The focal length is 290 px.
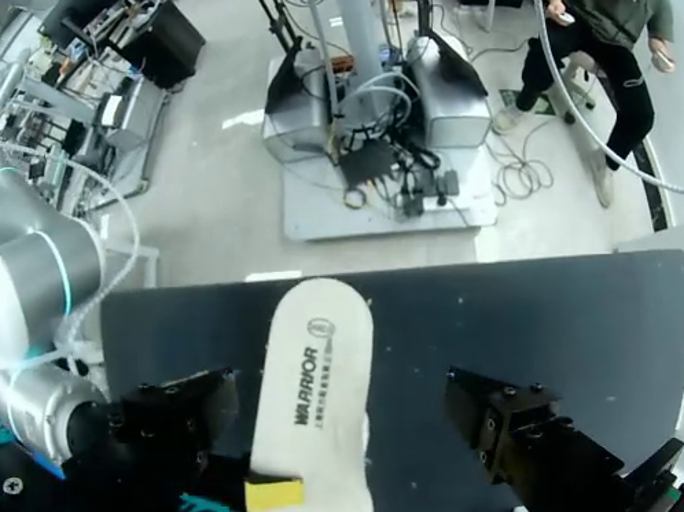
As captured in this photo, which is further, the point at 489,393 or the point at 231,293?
the point at 231,293

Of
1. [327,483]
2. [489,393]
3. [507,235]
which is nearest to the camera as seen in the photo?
[489,393]

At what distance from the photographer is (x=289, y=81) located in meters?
0.906

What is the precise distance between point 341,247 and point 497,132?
2.831 feet

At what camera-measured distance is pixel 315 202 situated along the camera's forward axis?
3.611ft

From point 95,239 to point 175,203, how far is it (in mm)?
1341

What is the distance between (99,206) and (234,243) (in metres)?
1.342

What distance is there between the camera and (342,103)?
827 millimetres

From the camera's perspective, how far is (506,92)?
42.55 inches

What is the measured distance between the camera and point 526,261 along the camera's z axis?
1.026ft

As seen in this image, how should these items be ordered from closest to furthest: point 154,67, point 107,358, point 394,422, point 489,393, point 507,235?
point 489,393
point 394,422
point 107,358
point 507,235
point 154,67

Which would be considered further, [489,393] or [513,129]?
[513,129]

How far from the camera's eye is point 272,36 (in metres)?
1.446

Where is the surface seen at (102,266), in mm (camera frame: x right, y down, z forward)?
(-263, 7, 239)

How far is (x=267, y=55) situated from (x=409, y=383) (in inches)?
72.48

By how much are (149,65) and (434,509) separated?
2.422m

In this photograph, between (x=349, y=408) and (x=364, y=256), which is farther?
(x=364, y=256)

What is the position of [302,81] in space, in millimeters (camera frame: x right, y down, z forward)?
(-140, -641, 921)

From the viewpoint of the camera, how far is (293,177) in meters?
1.133

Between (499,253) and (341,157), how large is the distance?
706 millimetres

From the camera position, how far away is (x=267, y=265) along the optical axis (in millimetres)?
1196

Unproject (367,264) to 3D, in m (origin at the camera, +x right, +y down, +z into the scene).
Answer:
(0.097, 0.031, 1.104)

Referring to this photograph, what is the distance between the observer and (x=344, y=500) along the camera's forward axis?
0.141 meters
